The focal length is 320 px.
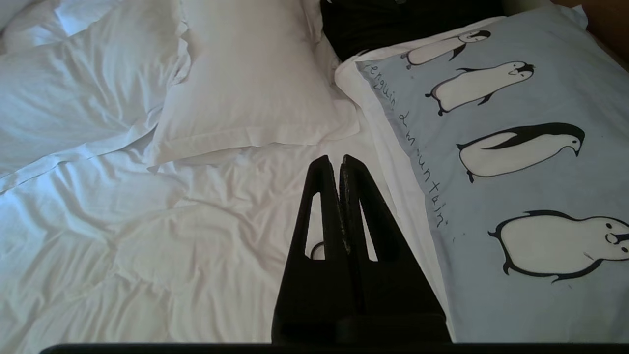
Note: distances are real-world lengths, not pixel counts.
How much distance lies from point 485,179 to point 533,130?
78mm

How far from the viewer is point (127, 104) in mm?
768

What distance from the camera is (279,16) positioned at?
75.2cm

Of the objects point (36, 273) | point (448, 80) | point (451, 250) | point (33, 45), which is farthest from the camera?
point (33, 45)

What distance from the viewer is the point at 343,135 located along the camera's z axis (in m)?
0.728

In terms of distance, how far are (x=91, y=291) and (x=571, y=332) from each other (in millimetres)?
757

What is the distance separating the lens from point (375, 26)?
2.680 ft

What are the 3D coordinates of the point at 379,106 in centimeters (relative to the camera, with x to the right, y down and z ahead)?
(13.2, -14.7, 65.2)

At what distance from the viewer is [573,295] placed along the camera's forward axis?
0.293m

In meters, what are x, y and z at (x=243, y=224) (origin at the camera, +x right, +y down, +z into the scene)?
(-0.144, 0.094, 0.636)

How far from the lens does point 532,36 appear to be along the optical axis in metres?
0.450

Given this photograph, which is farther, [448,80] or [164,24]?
[164,24]

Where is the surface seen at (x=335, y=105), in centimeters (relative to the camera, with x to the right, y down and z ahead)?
(4.8, -17.0, 74.6)

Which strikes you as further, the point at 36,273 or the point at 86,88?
the point at 86,88

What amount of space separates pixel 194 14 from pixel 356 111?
453 mm

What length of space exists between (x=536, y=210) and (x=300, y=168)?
18.04 inches

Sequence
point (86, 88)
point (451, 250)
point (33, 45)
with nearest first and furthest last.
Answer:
point (451, 250) < point (86, 88) < point (33, 45)

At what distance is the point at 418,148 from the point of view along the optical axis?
0.468 m

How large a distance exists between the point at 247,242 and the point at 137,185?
1.119ft

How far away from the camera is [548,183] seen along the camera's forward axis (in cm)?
33.1

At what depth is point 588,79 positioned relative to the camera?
1.231 feet

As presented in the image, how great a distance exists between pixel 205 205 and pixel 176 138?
16.3cm

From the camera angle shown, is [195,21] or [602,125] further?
[195,21]
